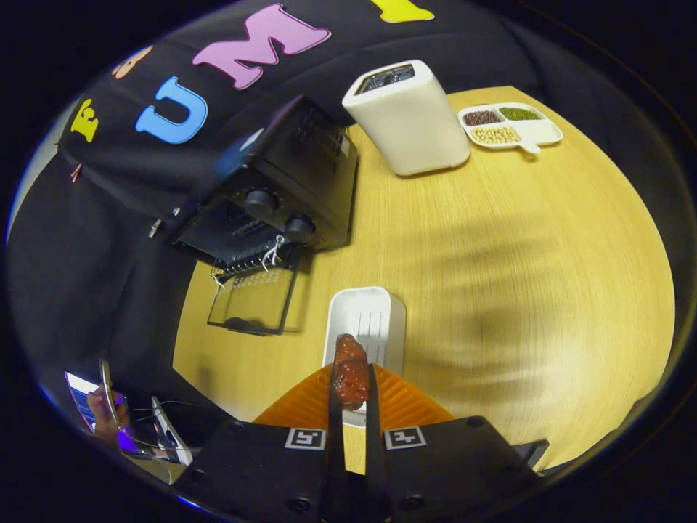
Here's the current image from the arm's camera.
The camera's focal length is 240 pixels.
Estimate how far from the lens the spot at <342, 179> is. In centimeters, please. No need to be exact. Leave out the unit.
34

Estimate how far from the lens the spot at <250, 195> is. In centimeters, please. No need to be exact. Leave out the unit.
23

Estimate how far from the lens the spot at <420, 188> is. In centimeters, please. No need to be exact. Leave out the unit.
31

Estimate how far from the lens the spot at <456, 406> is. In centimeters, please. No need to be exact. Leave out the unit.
16

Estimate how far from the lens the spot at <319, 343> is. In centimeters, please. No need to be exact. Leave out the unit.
29

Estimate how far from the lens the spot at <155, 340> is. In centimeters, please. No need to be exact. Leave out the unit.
82

